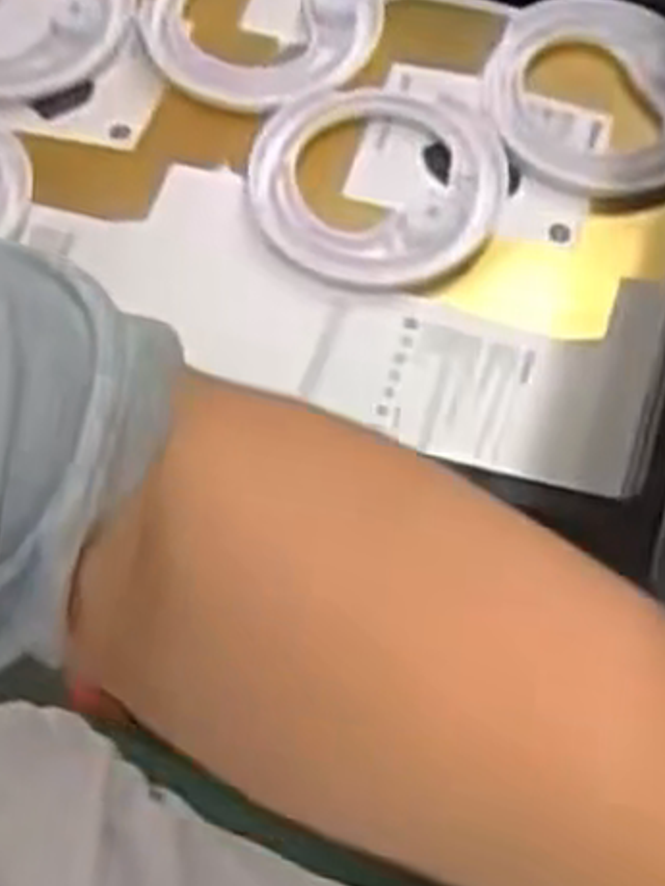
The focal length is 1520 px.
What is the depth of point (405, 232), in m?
0.81
